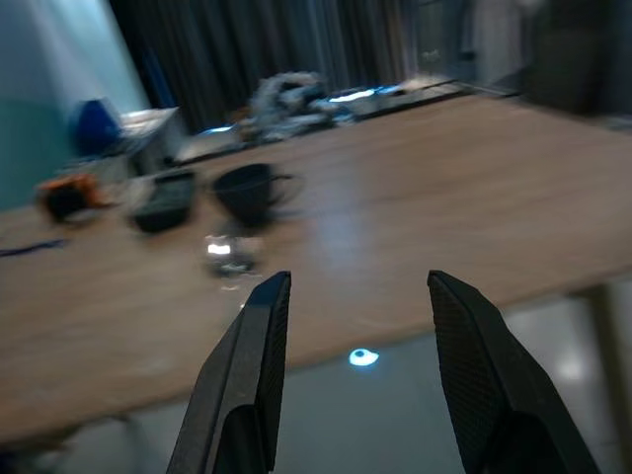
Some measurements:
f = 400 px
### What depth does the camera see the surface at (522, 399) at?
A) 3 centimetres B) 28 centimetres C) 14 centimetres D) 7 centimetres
D

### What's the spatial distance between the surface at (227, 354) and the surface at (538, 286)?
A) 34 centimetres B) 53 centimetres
A

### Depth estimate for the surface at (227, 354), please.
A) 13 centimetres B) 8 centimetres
B

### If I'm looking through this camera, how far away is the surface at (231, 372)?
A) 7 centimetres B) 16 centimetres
A

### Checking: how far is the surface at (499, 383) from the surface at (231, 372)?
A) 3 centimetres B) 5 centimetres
B

